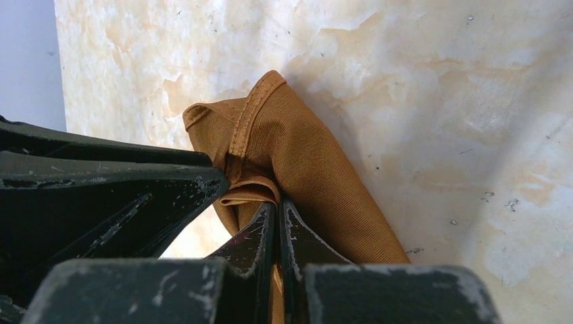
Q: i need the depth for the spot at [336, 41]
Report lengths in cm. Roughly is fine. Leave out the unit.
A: 13
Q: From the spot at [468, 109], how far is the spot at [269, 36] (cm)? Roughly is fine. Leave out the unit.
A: 10
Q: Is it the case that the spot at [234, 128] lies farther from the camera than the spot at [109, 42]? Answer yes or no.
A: no
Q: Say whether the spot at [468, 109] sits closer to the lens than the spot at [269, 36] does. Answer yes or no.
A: yes
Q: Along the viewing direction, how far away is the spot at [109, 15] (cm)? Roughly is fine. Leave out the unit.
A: 28
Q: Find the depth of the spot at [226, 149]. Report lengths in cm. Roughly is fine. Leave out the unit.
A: 13
